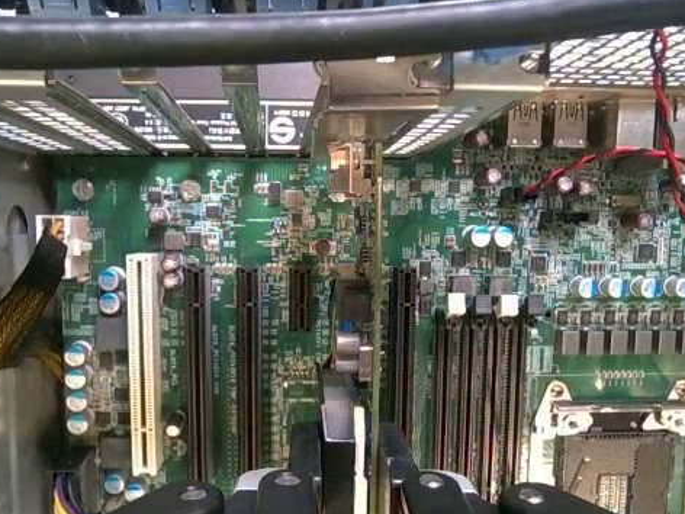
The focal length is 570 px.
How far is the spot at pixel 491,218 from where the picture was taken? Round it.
24 cm
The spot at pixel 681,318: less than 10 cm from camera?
no
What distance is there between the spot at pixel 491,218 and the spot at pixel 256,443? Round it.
13 cm
